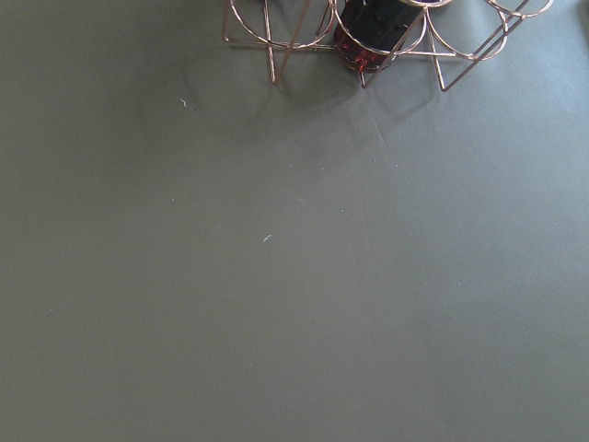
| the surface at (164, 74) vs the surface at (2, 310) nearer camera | The surface at (2, 310) |
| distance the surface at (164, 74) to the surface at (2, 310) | 224 mm |
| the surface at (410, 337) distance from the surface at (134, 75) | 327 mm |
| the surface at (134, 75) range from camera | 365 mm |
